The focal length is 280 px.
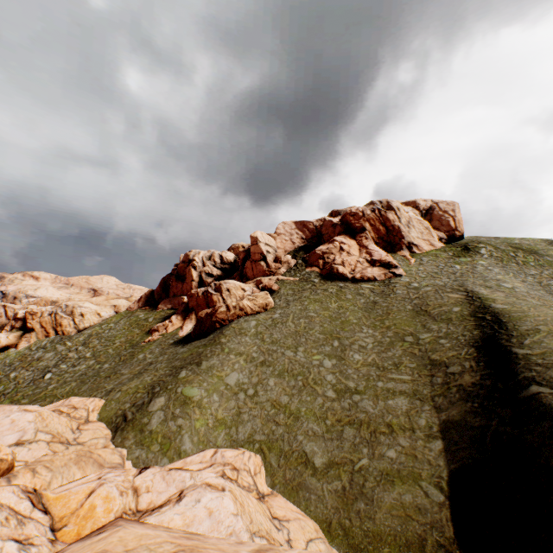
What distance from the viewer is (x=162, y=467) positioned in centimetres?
1351

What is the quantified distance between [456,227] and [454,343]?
1573 inches

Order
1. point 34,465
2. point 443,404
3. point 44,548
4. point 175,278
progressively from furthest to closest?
point 175,278 → point 443,404 → point 34,465 → point 44,548

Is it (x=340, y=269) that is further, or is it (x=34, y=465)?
(x=340, y=269)

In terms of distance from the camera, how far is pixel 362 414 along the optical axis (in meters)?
19.9

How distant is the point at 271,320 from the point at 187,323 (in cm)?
1569

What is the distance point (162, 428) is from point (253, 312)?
1761cm

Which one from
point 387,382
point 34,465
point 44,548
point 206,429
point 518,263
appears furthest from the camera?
point 518,263

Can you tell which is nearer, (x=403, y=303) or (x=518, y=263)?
(x=403, y=303)

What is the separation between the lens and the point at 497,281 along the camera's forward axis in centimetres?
3594

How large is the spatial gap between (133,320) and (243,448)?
40.2 metres

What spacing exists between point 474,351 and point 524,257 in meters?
33.6

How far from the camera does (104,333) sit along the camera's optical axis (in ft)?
155

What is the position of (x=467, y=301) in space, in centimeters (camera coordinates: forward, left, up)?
(3011, -2075, -278)

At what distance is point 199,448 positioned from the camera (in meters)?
19.0

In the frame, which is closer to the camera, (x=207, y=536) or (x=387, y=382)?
(x=207, y=536)

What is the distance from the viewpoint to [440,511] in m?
12.8

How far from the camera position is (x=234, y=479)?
50.0 ft

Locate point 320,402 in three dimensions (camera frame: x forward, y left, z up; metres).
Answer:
(21.84, -3.52, -9.93)

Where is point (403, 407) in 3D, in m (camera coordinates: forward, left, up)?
(19.56, -9.02, -9.26)

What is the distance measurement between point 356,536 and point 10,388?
44687mm

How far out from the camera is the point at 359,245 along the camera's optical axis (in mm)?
48250

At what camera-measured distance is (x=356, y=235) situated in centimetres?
5022
